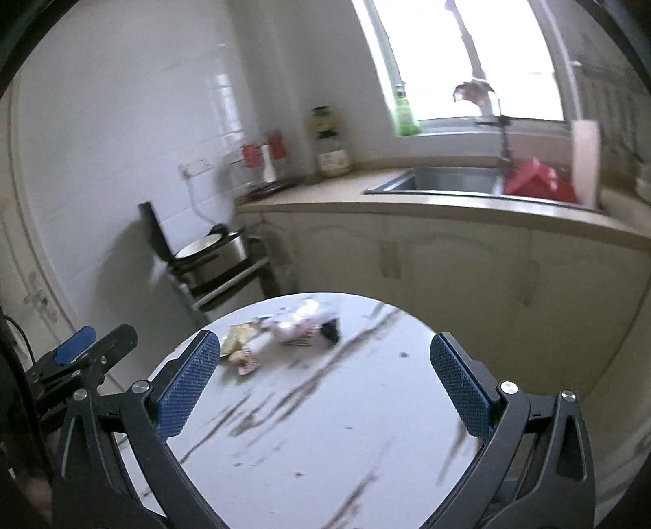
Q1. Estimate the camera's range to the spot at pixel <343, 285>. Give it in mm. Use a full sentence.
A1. From the viewpoint of this photo, the spot at pixel <343, 285> is 954 mm away.

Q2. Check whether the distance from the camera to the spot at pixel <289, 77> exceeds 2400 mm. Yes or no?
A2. no

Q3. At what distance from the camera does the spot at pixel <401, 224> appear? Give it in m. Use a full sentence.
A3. In camera coordinates, the spot at pixel <401, 224> has a depth of 0.660 m.

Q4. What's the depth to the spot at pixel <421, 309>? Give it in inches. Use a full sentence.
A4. Looking through the camera, the spot at pixel <421, 309> is about 29.7 in away.

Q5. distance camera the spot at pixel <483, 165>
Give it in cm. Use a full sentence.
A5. The z-distance from the camera to the spot at pixel <483, 165> is 82.7 cm.

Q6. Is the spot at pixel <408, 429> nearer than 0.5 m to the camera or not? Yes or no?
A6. yes

